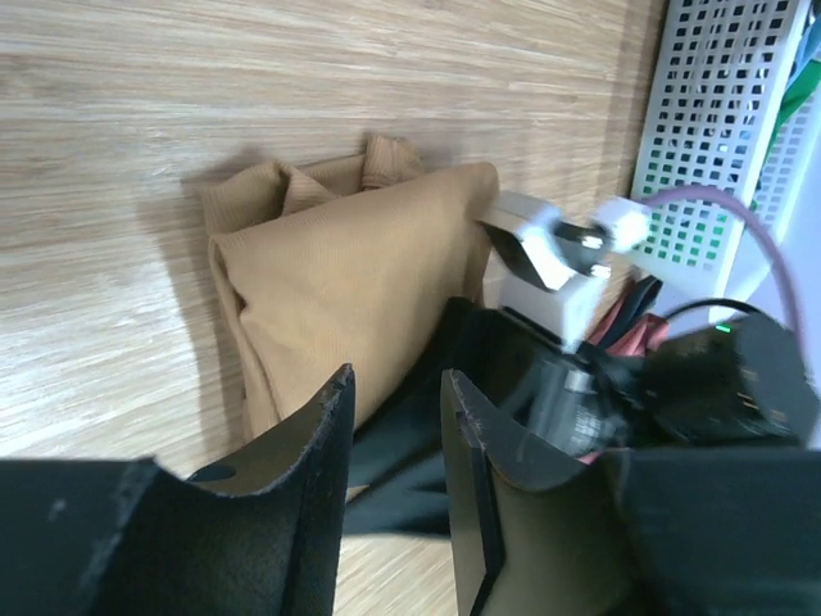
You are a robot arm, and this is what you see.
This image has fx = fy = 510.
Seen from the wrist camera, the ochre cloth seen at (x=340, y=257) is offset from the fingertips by 25 millimeters left.
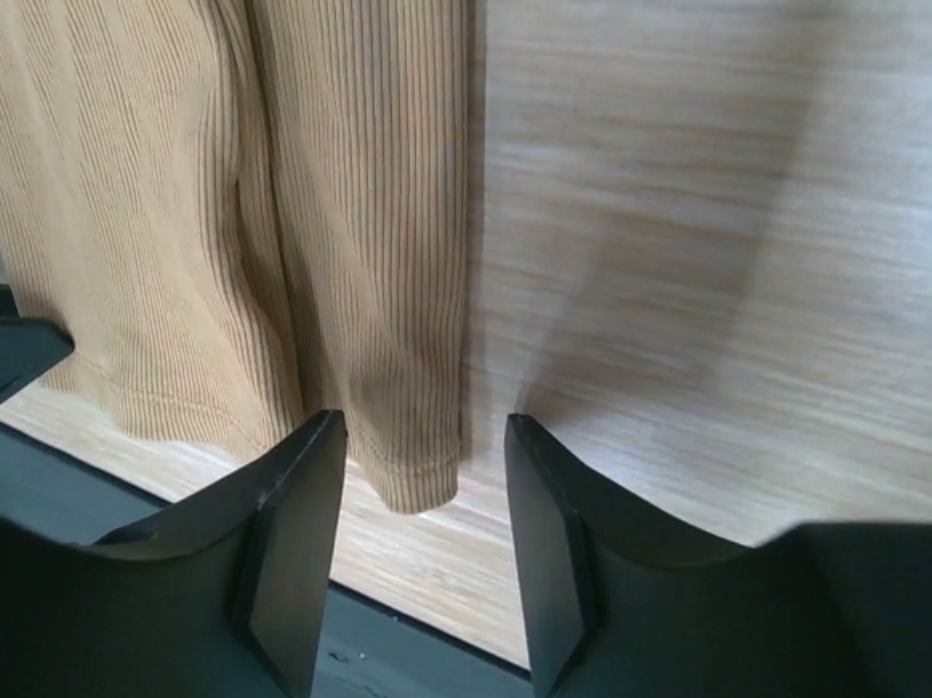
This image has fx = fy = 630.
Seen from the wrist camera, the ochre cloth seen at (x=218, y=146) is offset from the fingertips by 42 millimeters left.
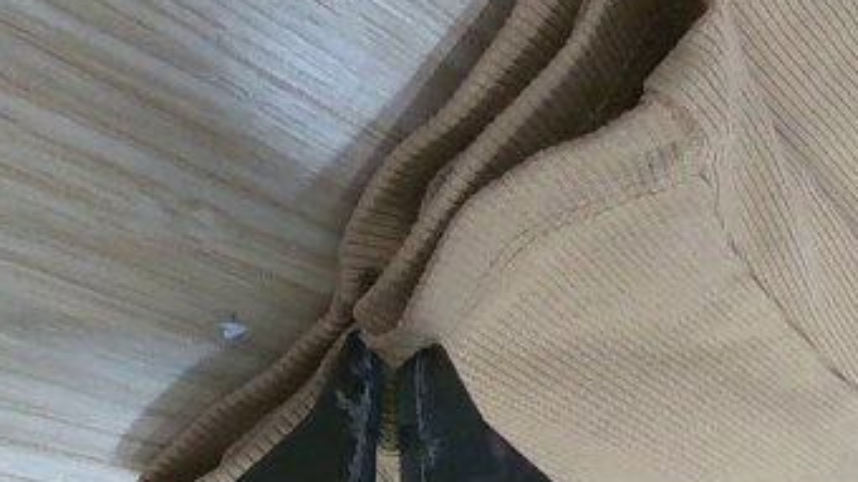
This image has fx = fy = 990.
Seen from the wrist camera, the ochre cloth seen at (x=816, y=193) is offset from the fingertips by 77 millimeters right.
